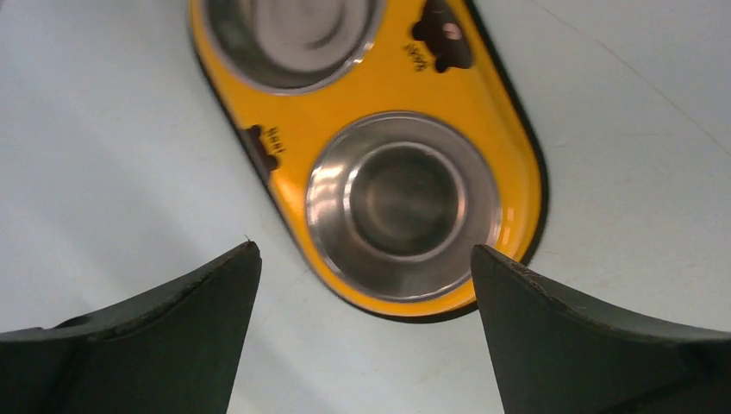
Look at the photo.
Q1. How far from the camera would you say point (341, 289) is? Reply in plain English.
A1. Its depth is about 0.289 metres.

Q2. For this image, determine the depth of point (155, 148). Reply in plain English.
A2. About 0.349 metres from the camera.

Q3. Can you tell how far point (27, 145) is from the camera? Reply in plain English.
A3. I'd say 0.383 metres.

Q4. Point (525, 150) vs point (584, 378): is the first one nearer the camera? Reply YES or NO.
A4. NO

